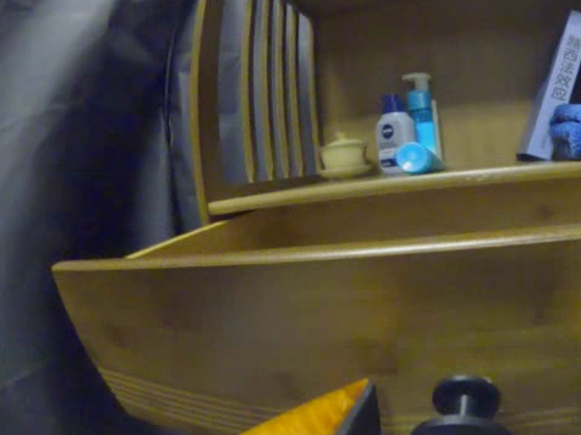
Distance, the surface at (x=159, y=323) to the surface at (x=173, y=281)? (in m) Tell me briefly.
A string stretched from the surface at (x=159, y=323) to the surface at (x=173, y=281) would measure 0.034 m.
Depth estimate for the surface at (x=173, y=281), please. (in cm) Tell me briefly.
The surface at (x=173, y=281) has a depth from the camera of 19.3 cm.
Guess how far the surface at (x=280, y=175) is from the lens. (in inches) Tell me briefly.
The distance between the lens and the surface at (x=280, y=175) is 24.0 in.
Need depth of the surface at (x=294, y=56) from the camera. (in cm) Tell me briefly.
Seen from the camera, the surface at (x=294, y=56) lies at a depth of 62.8 cm.
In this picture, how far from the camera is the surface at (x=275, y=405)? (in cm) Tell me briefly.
The surface at (x=275, y=405) lies at roughly 17.8 cm from the camera.
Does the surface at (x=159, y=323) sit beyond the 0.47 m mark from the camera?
No.
